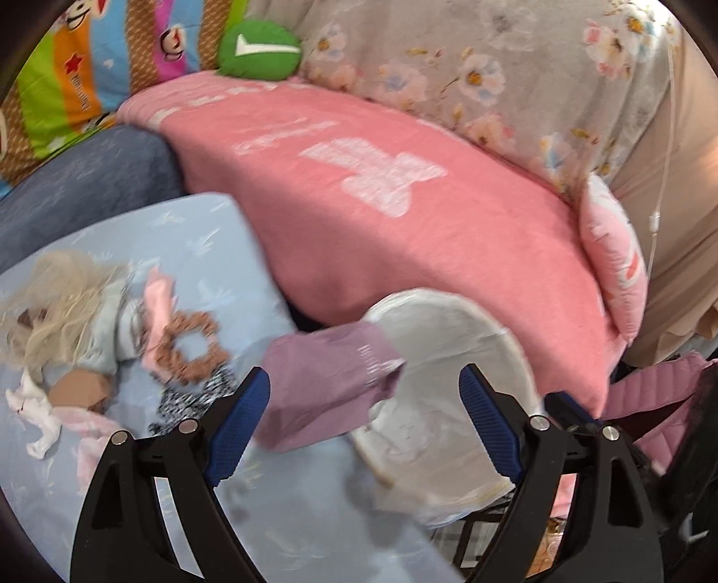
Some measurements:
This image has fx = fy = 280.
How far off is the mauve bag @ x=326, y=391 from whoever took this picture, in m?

0.194m.

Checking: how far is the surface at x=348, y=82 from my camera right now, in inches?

33.3in.

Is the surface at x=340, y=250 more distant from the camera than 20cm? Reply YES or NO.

YES.

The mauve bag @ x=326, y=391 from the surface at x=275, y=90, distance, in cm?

91.9cm.

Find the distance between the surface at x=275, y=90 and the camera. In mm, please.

684mm.

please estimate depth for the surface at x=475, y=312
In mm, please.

341mm.

